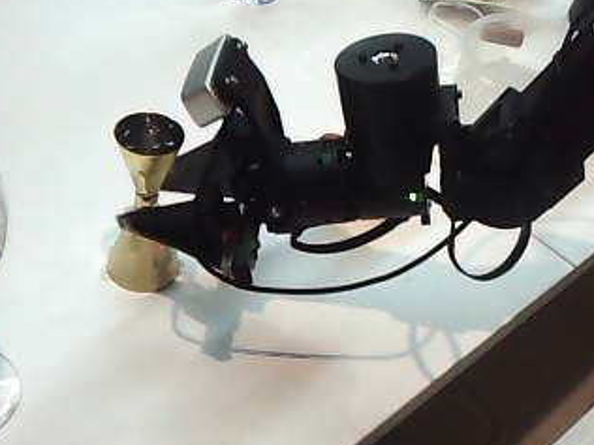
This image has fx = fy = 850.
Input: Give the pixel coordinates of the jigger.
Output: <145, 201>
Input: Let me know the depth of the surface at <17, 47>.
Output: 79.6 centimeters
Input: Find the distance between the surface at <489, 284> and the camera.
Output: 67.2 centimeters
